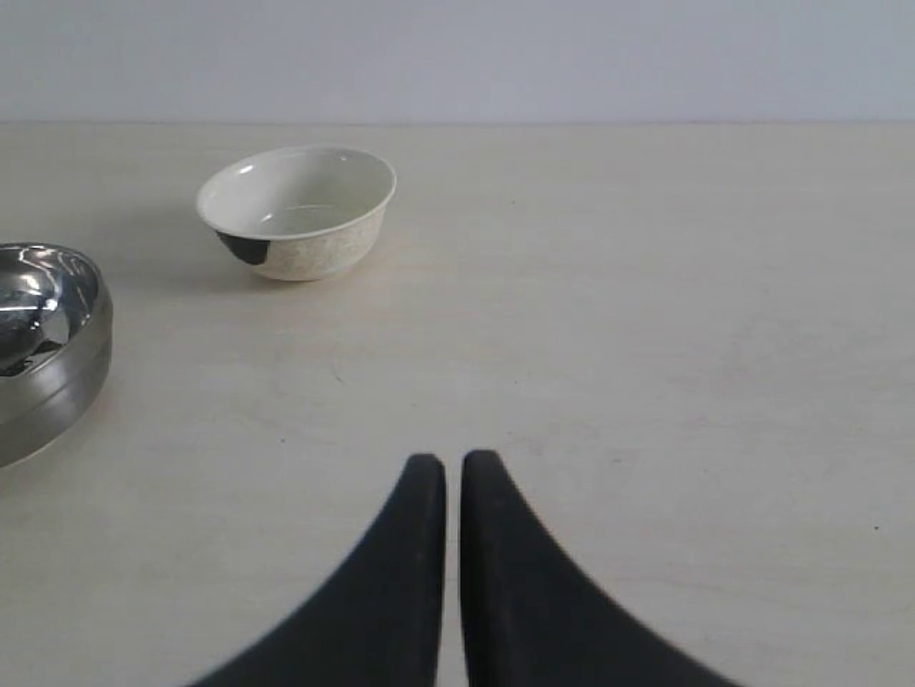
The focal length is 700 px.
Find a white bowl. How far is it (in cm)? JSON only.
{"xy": [296, 213], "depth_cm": 50.2}
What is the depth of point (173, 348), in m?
0.416
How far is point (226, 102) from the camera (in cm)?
66.8
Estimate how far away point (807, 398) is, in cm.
36.1
